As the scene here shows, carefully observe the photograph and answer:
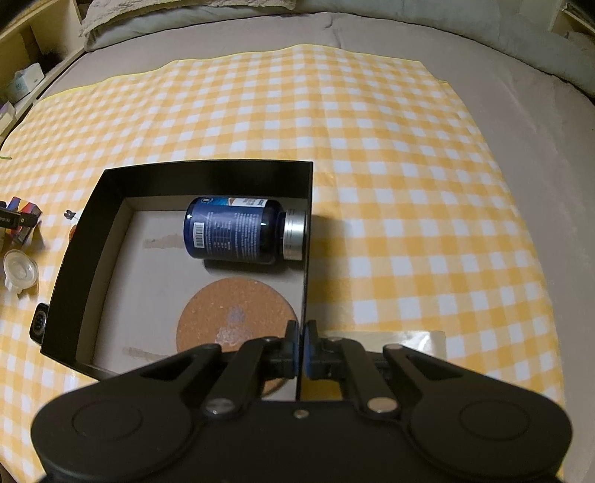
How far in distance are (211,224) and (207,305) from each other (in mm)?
67

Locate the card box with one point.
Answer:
(29,209)

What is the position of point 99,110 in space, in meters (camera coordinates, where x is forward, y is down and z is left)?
(0.366, -0.282, 0.392)

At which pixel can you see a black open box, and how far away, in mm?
[208,167], 210 mm

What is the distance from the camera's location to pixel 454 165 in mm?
304

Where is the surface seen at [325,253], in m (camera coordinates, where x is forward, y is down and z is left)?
(0.246, -0.004, -0.019)

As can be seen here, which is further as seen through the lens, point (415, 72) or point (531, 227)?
point (415, 72)

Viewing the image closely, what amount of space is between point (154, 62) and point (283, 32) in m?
0.310

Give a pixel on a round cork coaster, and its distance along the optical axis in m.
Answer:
(234, 316), 0.209 m

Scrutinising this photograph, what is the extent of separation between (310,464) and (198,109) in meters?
0.435

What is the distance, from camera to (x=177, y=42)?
50.3 centimetres

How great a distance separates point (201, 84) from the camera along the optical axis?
0.384 m

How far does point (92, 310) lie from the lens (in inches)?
7.84

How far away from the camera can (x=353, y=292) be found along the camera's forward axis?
230mm

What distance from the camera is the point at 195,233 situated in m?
0.198

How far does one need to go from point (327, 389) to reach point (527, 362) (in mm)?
208

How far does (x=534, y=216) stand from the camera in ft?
0.907

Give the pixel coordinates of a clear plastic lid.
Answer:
(20, 273)

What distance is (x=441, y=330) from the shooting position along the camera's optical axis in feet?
0.704

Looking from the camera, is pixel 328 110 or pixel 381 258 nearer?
pixel 381 258

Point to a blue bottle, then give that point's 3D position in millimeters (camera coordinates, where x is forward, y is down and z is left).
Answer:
[238, 232], at (197, -19, 48)

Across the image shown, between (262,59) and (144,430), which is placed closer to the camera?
(144,430)
